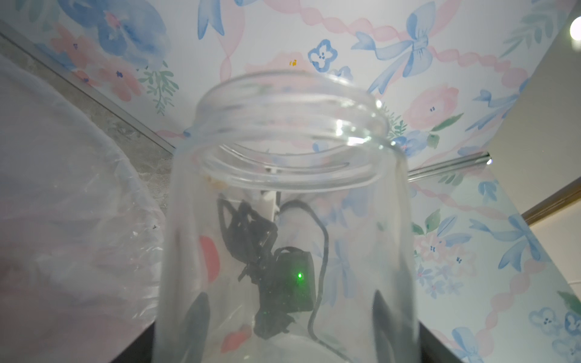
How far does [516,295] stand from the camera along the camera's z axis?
1.974 ft

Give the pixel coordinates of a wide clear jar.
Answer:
(289, 188)

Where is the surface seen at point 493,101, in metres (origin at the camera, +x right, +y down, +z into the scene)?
(0.577, -0.218, 0.565)

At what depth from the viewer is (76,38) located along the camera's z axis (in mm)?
362

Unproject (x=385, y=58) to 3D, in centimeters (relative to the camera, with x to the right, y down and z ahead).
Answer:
(21.7, -26.0, 44.6)

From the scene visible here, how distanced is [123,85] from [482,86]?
0.864 meters

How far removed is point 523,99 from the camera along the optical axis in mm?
566

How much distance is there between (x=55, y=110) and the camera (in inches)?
5.15

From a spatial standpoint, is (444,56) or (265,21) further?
(444,56)

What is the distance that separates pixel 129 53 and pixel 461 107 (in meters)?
0.820

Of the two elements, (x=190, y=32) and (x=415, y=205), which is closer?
(x=190, y=32)

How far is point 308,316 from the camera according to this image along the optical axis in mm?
176

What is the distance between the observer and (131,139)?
46.8 cm

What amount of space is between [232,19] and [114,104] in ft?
1.046

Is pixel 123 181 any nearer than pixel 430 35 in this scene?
Yes

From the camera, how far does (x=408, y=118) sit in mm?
590

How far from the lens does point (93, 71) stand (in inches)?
16.09

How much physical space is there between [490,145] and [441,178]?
0.176 m
